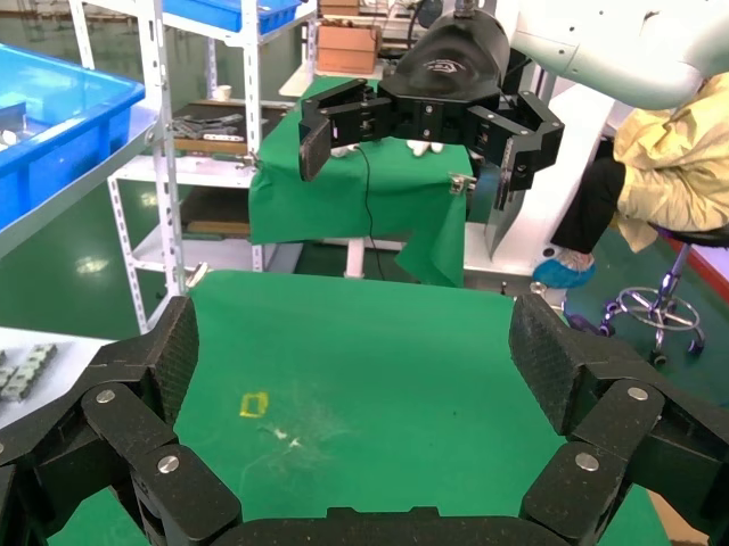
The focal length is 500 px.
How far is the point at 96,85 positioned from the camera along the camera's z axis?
1.593 ft

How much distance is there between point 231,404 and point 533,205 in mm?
1339

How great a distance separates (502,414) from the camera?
22.84 inches

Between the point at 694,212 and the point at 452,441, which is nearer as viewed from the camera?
the point at 452,441

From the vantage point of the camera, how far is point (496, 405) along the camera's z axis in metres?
0.593

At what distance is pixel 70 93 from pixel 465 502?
574mm

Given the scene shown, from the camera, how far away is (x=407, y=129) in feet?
1.103

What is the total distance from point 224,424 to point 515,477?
304mm

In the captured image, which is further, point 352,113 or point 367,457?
point 367,457

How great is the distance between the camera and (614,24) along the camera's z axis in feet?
1.589

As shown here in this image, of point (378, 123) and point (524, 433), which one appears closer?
point (378, 123)

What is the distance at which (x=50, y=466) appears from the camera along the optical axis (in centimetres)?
8.9

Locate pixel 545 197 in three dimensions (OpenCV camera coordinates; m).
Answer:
(0.558, -0.236, 1.606)

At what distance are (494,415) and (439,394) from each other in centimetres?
6.6

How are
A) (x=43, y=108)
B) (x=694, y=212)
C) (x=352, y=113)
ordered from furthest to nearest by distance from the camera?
(x=694, y=212)
(x=43, y=108)
(x=352, y=113)

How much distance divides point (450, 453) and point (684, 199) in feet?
4.788

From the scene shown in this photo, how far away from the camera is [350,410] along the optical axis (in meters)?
0.559

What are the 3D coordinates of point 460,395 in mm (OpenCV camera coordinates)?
(113, 146, 601)

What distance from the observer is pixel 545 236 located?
1675 mm

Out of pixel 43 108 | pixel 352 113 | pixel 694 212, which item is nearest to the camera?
pixel 352 113

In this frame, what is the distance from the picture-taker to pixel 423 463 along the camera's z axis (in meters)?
0.512

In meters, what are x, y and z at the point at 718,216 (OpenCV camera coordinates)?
(1.081, -0.173, 1.620)

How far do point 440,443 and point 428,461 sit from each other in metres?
0.029
